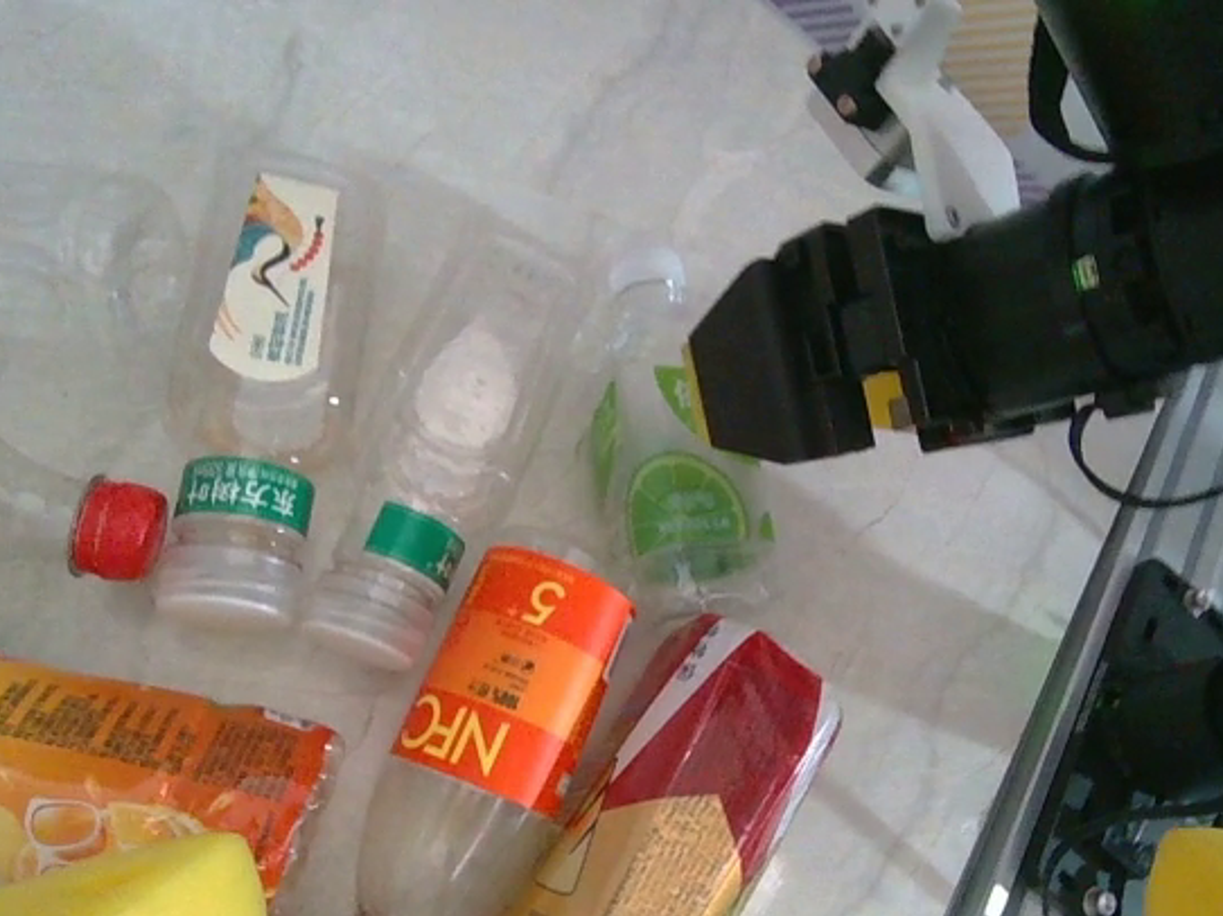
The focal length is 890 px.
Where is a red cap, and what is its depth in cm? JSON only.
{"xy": [116, 526], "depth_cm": 26.2}
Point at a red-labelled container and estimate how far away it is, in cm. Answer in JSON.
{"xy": [687, 835], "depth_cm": 27.7}
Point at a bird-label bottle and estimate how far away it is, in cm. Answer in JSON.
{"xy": [258, 339], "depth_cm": 28.0}
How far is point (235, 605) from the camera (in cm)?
26.7
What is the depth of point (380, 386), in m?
0.327
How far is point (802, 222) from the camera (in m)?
0.471
